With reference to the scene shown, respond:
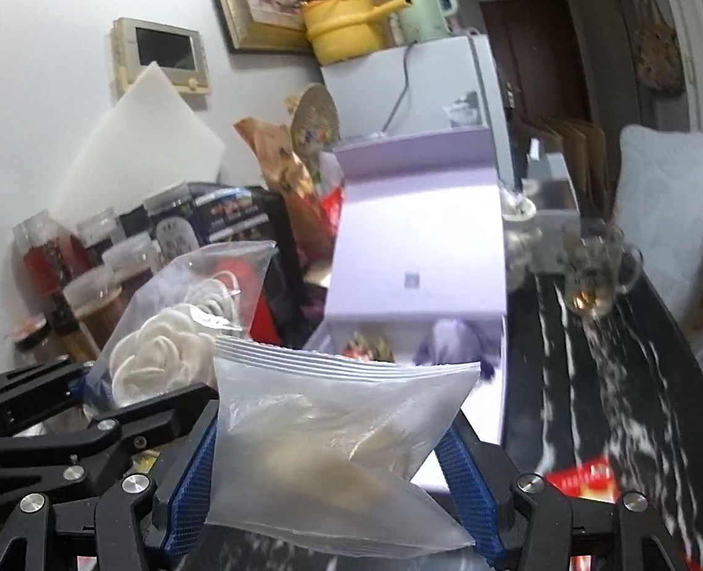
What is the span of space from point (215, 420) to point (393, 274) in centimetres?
37.9

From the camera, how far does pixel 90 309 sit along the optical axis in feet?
0.986

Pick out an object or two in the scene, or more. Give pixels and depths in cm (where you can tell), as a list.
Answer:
- purple wrapper (450,344): 37.5 cm
- open lilac box (416,253): 46.3 cm
- glass cup (598,268)

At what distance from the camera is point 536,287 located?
0.532m

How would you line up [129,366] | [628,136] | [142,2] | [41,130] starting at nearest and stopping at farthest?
1. [129,366]
2. [41,130]
3. [142,2]
4. [628,136]

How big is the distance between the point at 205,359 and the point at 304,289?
0.417 meters

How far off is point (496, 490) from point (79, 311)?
1.224 ft

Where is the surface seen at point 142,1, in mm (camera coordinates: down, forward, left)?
(-560, 504, 392)

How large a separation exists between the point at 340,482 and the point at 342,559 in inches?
8.89

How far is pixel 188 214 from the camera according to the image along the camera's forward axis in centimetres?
40.4

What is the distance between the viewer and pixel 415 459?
0.091 meters

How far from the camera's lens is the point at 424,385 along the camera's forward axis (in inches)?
3.78

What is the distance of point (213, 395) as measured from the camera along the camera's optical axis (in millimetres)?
138

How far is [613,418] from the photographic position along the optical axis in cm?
29.1

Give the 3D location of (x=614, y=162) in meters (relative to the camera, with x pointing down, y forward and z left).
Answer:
(-1.157, 2.775, -2.415)

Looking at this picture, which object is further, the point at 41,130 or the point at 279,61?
the point at 279,61

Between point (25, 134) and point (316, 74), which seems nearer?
point (25, 134)

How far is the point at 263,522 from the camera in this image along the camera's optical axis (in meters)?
0.093
